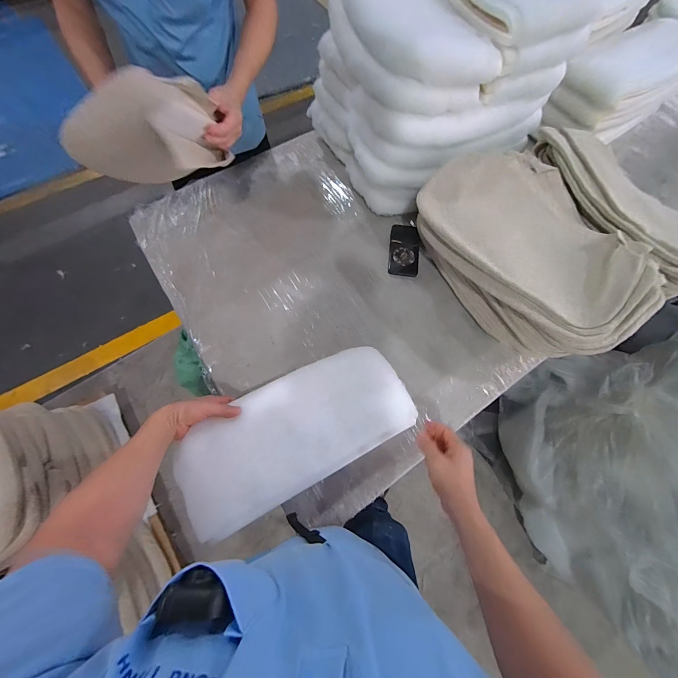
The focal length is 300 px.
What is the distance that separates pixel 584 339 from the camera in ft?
1.801

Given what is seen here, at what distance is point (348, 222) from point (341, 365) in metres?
0.447

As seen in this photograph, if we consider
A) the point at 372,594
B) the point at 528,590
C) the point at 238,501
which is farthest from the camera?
the point at 238,501

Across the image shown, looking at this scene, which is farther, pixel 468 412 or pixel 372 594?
pixel 468 412

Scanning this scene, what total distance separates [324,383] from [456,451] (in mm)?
284

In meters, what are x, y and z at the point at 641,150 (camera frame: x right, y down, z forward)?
(1.021, -0.637, 1.008)

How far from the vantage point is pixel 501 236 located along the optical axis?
0.629m

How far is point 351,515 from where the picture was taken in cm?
59.3

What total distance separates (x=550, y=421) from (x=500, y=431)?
0.759ft

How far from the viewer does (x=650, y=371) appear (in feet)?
3.215

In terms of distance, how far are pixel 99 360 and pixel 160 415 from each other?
135.3cm

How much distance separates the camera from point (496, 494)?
4.143 ft

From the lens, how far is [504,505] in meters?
1.244

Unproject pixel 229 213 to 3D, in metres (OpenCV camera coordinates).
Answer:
(-0.323, -0.371, 0.881)

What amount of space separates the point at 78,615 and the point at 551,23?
107.9 cm

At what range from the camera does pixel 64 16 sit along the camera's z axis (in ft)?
2.250

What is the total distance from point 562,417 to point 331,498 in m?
0.974

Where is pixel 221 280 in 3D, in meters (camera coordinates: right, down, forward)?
(-0.315, -0.156, 0.799)

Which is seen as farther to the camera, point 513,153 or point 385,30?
point 513,153

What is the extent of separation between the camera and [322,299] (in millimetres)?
781

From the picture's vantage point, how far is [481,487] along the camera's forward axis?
1303 mm

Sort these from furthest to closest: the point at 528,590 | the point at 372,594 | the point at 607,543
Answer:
the point at 607,543 > the point at 528,590 > the point at 372,594

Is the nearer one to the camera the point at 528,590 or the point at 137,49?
the point at 528,590
